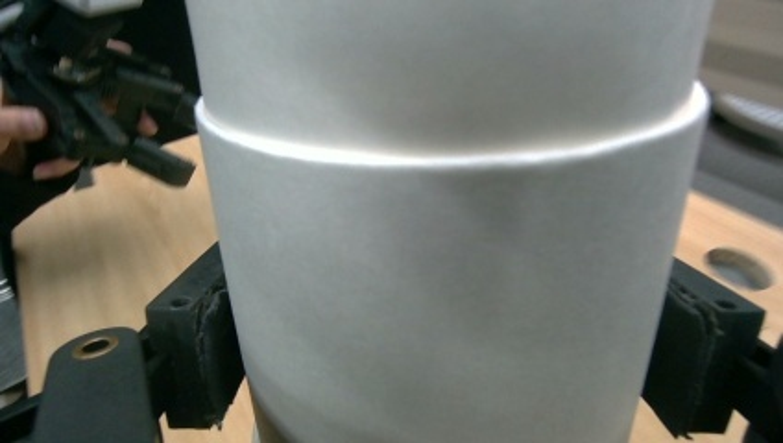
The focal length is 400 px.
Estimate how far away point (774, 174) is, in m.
1.454
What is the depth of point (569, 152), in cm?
4.0
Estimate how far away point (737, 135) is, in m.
1.660
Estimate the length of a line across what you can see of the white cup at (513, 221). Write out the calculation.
True span ≈ 6.2 cm
Endpoints: (216, 221), (680, 221)
Apparent span = 680 − 216 = 464 px
